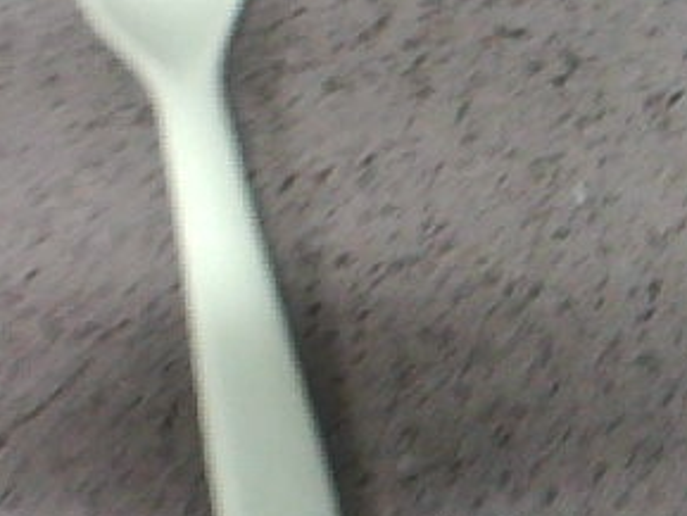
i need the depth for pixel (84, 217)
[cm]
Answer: 22.7
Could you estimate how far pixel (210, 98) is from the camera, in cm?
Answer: 22.1
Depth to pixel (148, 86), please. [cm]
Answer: 22.1
